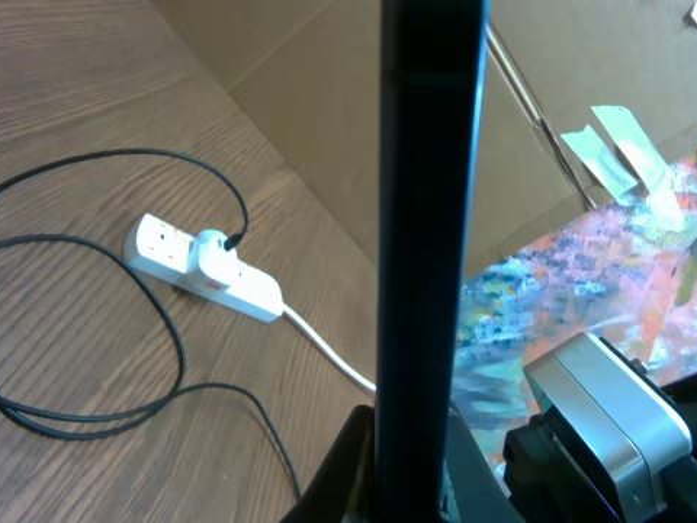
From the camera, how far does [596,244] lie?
96.9 cm

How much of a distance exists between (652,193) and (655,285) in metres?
0.229

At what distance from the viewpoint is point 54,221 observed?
45.7 cm

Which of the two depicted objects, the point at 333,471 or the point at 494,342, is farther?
the point at 494,342

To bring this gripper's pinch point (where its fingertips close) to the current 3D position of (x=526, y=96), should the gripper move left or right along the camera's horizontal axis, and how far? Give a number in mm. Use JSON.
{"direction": "right", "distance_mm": 317}

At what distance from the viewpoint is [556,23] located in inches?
30.40

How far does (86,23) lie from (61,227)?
0.354 metres

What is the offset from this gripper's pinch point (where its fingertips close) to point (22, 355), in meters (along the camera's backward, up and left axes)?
(-0.279, -0.037, 0.252)

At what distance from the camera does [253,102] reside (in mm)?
895

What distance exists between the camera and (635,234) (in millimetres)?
949

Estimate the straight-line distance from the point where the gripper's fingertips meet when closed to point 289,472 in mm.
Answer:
476

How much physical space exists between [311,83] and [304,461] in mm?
642

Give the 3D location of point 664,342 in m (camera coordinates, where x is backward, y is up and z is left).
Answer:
(-1.072, -0.195, -0.762)

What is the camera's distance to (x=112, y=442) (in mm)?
392

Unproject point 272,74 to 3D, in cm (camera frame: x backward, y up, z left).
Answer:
(-87.0, 33.9, 13.7)

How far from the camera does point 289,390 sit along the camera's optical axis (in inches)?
23.41

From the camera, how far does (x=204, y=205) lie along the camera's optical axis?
2.135ft

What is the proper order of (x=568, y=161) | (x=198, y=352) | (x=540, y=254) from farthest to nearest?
(x=540, y=254) > (x=568, y=161) > (x=198, y=352)

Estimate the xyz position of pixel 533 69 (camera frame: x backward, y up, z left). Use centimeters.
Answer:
(-80.9, 34.1, -32.8)

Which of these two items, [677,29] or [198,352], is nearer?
[198,352]

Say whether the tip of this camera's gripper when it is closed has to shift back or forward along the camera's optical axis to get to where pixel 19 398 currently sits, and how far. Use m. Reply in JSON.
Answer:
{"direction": "forward", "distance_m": 0.263}

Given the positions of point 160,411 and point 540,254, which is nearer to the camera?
point 160,411

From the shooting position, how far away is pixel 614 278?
3.293ft

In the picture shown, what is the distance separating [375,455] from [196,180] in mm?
650

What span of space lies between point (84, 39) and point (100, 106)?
11.5 centimetres

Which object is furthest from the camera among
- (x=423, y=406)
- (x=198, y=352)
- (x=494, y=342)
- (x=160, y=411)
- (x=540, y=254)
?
(x=494, y=342)

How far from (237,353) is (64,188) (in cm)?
24.4
